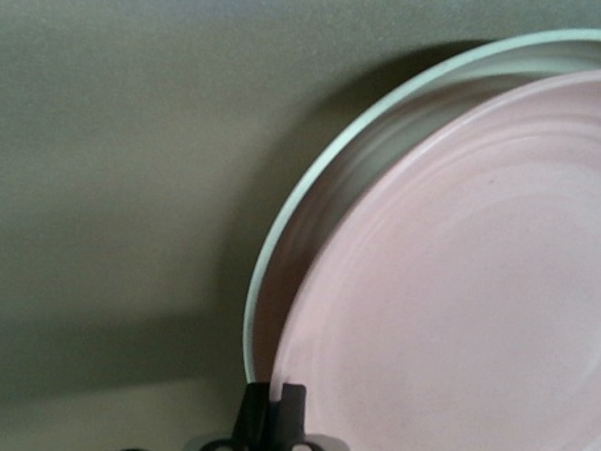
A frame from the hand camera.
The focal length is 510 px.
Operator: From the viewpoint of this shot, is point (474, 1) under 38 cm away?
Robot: Yes
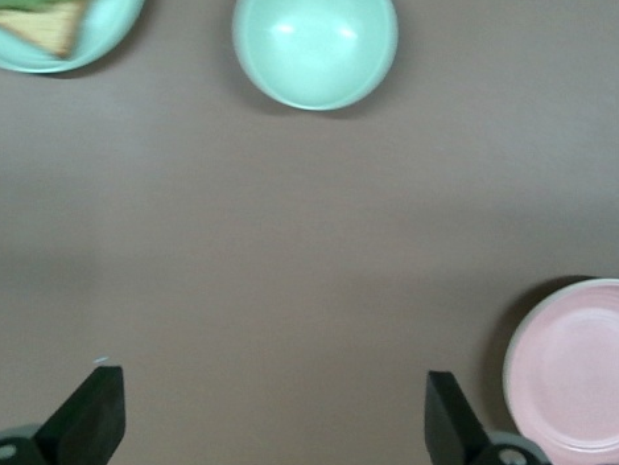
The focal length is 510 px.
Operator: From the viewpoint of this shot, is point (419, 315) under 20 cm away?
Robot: No
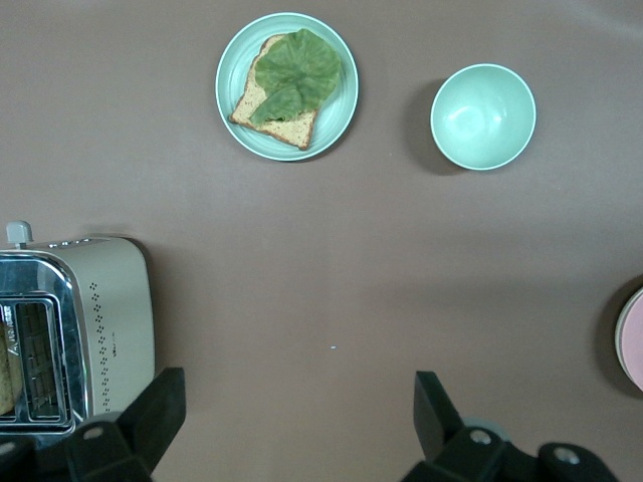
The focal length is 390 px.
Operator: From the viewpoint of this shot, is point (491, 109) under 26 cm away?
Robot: No
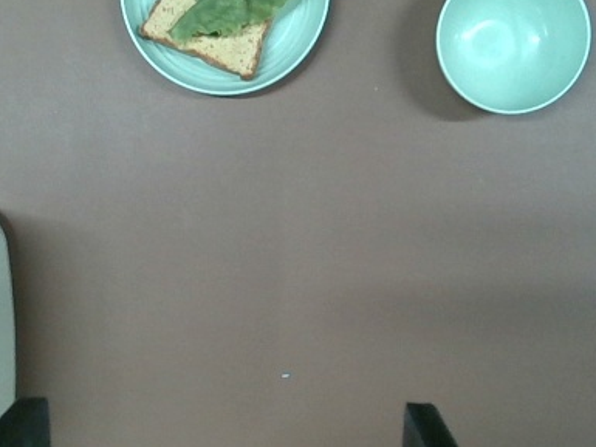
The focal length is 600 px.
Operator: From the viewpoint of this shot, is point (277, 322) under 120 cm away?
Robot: Yes
